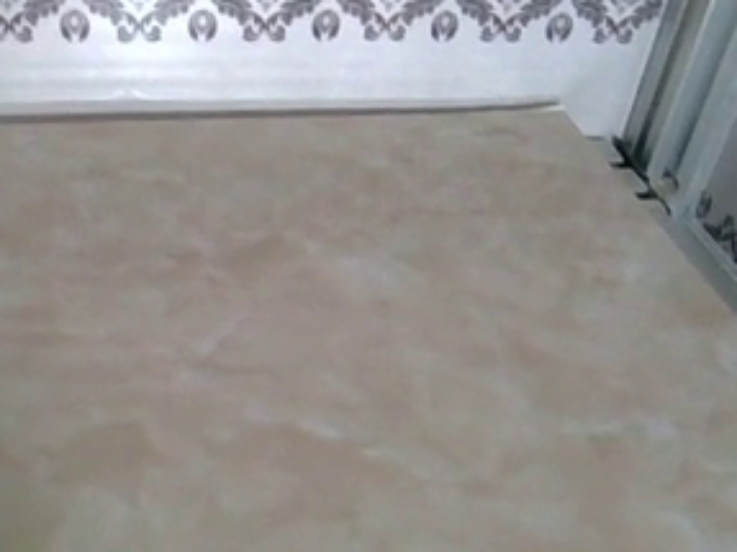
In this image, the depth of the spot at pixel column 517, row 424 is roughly 35 cm.
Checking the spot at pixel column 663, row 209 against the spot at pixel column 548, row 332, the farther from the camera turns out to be the spot at pixel column 663, row 209.
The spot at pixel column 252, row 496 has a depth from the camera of 31 cm.
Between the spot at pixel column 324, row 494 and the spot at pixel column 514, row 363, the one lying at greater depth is the spot at pixel column 514, row 363.
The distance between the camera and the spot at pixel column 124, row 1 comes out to 47 cm.
